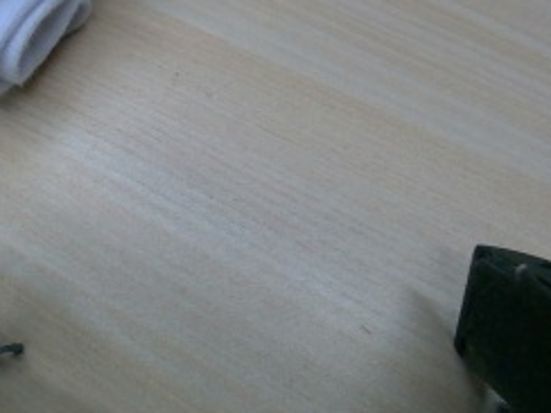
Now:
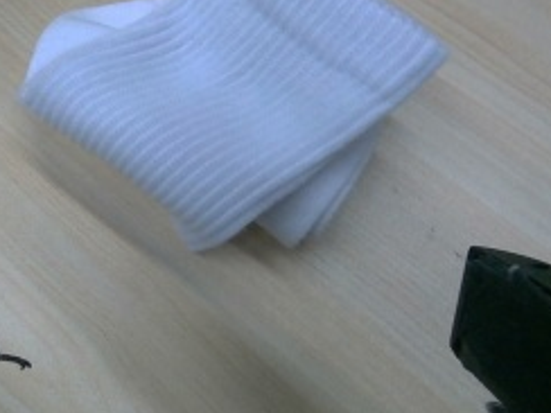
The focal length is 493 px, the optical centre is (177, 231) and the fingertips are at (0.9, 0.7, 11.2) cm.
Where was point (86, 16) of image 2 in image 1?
out of view
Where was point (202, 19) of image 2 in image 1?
out of view
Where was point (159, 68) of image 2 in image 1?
out of view
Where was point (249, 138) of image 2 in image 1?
out of view
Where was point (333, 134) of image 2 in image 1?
out of view
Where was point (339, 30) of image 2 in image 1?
out of view
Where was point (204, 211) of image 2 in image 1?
out of view
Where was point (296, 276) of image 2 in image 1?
[15, 145]
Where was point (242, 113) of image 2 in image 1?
out of view
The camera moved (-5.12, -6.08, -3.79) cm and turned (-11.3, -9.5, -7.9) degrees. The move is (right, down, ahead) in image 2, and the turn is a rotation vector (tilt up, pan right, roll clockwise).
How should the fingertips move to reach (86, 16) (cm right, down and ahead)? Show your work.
In image 1: out of view, so can't triangulate
Depth ≈ 16.8 cm
Right of the camera = (x − centre x) × depth / focal length = (86 − 177) × 16.8 / 493 = -3.1 cm
Down from the camera = (y − centre y) × depth / focal length = (16 − 231) × 16.8 / 493 = -7.3 cm
Offset = (right, down, depth) − fingertips = (-3.1, -7.3, 16.8) − (0.9, 0.7, 11.2) = (-4.0, -8.0, 5.6) cm
Is that point where the fingertips would close? no
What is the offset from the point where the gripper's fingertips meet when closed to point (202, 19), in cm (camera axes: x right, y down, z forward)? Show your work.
In image 1: out of view, so can't triangulate
Depth ≈ 14.6 cm
Right of the camera = (x − centre x) × depth / focal length = (202 − 177) × 14.6 / 493 = 0.7 cm
Down from the camera = (y − centre y) × depth / focal length = (19 − 231) × 14.6 / 493 = -6.3 cm
Offset = (right, down, depth) − fingertips = (0.7, -6.3, 14.6) − (0.9, 0.7, 11.2) = (-0.2, -7.0, 3.4) cm
Is that point where the fingertips would close? no
